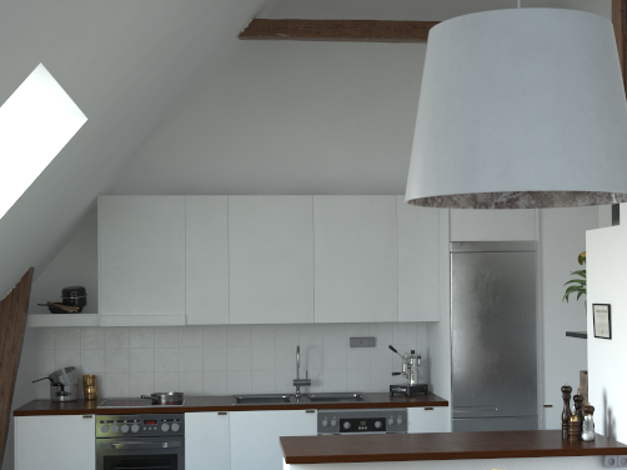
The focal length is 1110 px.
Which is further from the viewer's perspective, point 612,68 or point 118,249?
point 118,249

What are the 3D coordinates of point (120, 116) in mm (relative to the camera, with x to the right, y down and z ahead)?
(-1111, -680, 6452)

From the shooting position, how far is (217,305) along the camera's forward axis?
7.78 meters

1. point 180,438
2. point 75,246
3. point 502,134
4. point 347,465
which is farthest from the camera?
point 75,246

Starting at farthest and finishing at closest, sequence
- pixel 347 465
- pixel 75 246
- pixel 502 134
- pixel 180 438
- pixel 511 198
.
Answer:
1. pixel 75 246
2. pixel 180 438
3. pixel 347 465
4. pixel 511 198
5. pixel 502 134

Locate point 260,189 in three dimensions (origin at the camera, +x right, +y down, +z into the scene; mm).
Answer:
(-395, -339, 8304)

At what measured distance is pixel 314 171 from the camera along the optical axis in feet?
27.4

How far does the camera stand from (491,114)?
9.82ft

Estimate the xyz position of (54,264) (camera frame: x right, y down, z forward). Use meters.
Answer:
(-1.89, 0.22, 8.16)

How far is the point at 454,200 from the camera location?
3560 mm

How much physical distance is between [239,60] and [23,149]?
2892mm

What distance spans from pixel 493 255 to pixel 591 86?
4.66 meters

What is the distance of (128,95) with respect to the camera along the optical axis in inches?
244

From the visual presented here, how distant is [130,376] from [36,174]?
9.09 feet

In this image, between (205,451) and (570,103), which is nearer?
(570,103)

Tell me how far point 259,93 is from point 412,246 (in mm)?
1658

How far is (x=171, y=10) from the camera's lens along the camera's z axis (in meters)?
5.61

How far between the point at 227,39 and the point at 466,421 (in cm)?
310

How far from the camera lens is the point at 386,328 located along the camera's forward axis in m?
8.32

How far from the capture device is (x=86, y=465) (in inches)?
290

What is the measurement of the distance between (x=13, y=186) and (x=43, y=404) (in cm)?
249

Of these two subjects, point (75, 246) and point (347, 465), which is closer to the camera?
point (347, 465)

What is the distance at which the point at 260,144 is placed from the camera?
832cm
